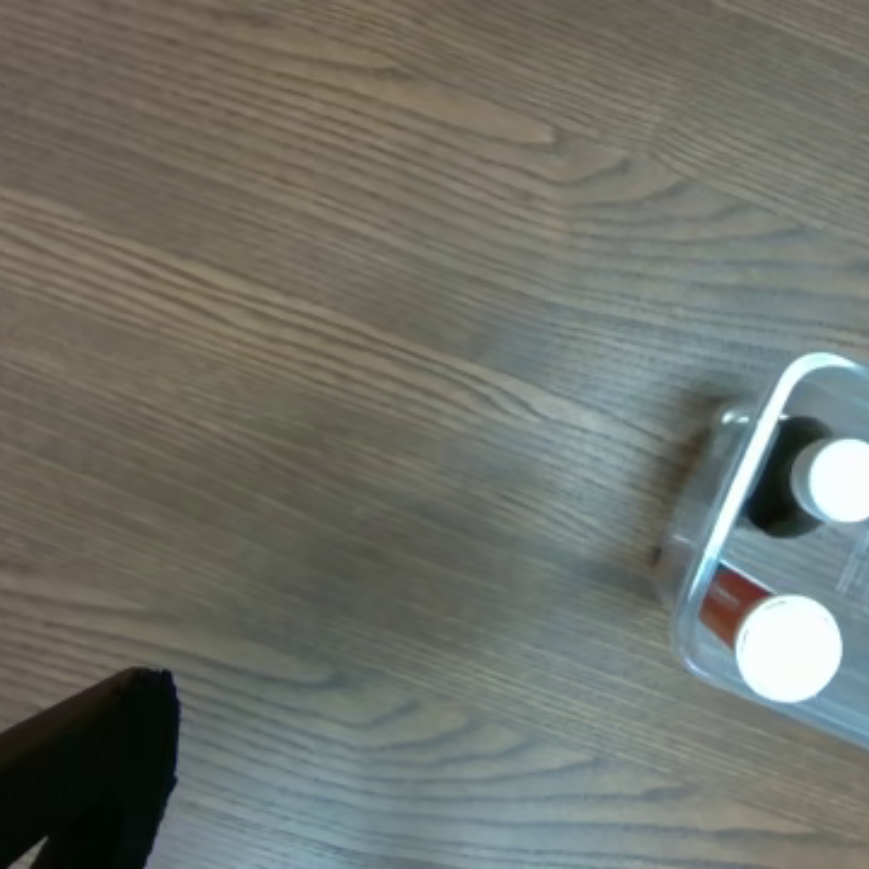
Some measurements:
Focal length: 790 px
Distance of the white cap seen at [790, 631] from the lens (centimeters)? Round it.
I'd estimate 25 centimeters.
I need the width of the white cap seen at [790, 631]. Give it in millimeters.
Approximately 34 millimeters.
